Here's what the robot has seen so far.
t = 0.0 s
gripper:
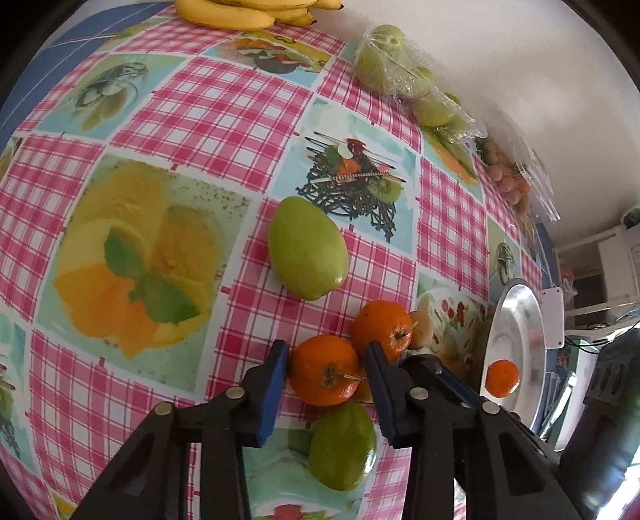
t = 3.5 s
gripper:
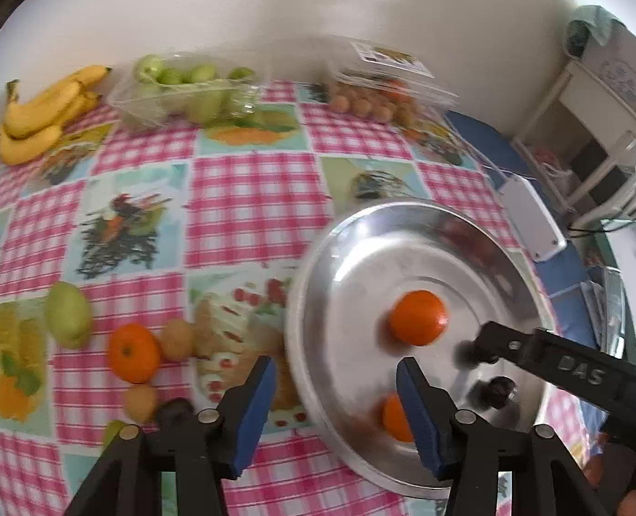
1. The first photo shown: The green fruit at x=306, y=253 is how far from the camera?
11.2 cm.
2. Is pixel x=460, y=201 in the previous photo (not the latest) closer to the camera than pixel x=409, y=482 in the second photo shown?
No.
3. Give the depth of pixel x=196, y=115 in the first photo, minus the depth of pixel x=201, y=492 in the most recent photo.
8.6 cm.
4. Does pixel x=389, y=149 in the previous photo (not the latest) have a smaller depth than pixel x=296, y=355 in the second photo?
No.
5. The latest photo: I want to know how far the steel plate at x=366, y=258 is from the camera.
22.7 cm.
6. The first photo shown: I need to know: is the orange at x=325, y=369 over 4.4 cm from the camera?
Yes.
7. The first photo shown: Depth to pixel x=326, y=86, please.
18.5 cm.
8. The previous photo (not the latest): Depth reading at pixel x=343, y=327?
15.0 cm.
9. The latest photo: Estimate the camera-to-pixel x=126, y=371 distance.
13.0 cm.
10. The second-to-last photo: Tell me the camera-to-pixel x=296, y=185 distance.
15.4 cm.
